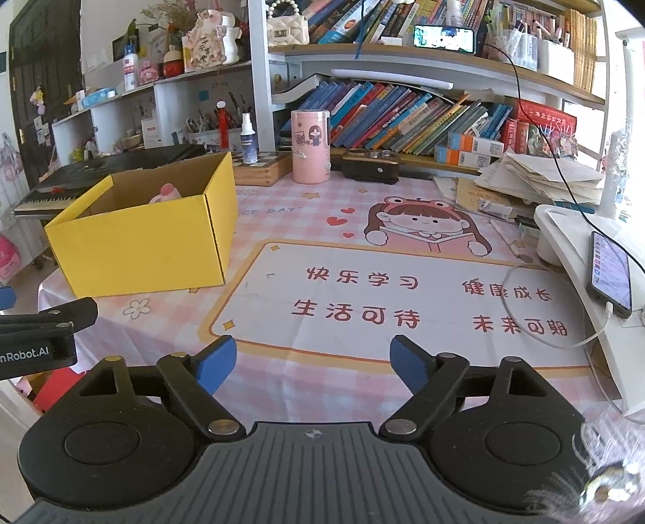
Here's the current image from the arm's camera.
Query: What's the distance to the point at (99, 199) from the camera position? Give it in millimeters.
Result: 409
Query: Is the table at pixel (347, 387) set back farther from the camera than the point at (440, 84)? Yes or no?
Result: No
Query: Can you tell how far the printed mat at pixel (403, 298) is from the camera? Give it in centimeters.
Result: 32.9
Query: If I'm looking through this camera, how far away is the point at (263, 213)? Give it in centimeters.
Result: 52.8
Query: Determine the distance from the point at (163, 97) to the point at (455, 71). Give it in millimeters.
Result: 920
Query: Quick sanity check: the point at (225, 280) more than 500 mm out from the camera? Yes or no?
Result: No
